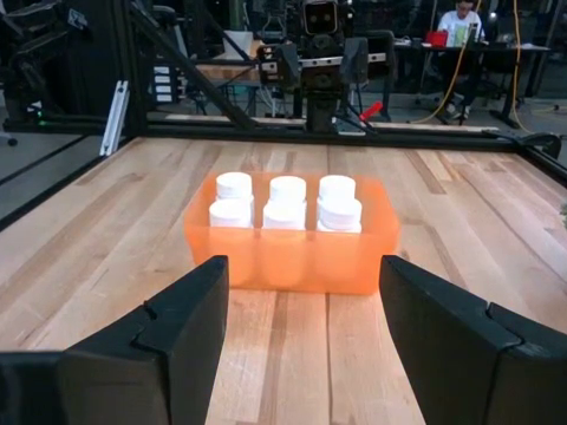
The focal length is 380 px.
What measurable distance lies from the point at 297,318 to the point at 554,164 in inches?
21.43

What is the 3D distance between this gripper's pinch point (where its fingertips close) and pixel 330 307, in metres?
0.229

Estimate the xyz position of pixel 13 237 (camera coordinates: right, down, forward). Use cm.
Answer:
(-29.4, 2.8, 41.0)

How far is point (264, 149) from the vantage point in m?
0.701

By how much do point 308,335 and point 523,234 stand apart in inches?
12.06

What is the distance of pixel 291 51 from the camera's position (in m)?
0.516

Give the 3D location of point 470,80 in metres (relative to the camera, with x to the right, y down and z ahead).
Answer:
(1.728, -1.216, 3.549)

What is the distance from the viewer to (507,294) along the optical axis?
0.347m

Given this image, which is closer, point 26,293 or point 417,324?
point 417,324

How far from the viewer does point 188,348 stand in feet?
0.234

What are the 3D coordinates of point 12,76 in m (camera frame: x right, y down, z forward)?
(-0.510, -0.257, 0.705)

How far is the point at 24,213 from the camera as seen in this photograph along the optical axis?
463mm

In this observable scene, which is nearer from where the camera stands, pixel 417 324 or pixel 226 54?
pixel 417 324

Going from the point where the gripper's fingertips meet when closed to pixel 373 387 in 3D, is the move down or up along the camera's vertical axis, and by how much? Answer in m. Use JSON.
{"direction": "down", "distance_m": 0.099}

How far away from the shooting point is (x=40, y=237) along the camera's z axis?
41.2 cm

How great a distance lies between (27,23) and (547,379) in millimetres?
963

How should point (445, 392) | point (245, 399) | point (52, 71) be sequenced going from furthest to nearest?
point (52, 71) > point (245, 399) > point (445, 392)

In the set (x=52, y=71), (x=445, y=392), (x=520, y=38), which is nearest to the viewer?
(x=445, y=392)

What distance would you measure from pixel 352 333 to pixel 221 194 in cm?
16.2

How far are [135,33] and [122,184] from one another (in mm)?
315

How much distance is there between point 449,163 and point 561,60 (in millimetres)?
4441

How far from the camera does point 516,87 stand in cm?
372.6

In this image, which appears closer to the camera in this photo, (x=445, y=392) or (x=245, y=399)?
(x=445, y=392)

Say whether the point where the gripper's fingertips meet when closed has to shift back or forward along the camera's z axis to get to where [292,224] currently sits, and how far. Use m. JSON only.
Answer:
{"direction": "forward", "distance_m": 0.209}

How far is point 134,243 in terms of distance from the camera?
408 millimetres

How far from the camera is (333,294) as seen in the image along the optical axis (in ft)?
1.122

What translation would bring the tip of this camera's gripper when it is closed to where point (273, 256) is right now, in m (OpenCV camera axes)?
(-0.017, 0.018, 0.210)
